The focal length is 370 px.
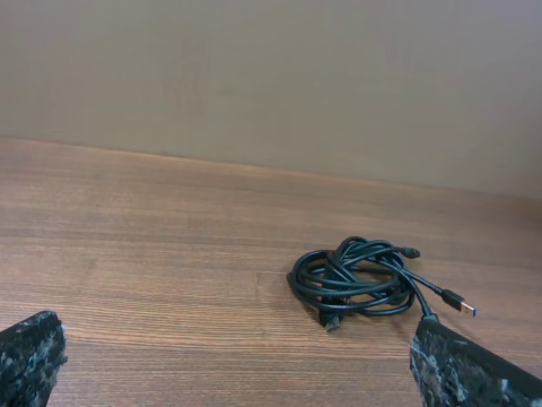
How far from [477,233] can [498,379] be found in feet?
1.891

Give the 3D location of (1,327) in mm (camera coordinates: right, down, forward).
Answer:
(-208, 96, 264)

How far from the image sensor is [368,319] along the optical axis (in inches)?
14.28

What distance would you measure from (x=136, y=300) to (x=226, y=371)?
104 millimetres

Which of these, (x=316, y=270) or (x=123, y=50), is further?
(x=123, y=50)

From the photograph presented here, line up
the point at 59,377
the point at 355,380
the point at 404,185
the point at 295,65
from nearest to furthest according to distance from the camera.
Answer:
the point at 59,377 < the point at 355,380 < the point at 295,65 < the point at 404,185

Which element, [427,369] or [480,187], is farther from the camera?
[480,187]

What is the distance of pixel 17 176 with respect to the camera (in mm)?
448

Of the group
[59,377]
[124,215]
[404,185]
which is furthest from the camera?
[404,185]

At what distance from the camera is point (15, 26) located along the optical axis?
1.571ft

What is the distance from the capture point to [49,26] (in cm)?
48.6

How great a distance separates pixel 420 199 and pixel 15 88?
67.1cm

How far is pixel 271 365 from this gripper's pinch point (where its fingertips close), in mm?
220

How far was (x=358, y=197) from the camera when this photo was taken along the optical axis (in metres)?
0.604

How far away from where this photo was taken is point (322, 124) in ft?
2.036

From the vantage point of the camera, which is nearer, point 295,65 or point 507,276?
point 507,276

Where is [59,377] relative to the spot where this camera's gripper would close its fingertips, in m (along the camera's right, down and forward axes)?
(-0.139, 0.087, 0.148)

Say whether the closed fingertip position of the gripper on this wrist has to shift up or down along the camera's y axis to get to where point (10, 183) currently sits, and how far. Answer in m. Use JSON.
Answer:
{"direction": "up", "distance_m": 0.059}

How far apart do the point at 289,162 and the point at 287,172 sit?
22mm

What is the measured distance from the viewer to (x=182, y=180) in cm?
53.2

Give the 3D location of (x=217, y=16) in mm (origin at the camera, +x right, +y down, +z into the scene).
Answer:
(-77, -266, 516)

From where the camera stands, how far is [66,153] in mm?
531

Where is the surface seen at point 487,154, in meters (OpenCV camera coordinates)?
(0.394, -0.090, 0.697)

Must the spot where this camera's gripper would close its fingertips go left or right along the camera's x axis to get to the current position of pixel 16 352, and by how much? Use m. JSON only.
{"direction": "left", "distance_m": 0.044}

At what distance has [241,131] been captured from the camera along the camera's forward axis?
60.4cm

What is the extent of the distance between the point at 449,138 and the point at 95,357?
646 mm

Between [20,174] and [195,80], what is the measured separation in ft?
0.915
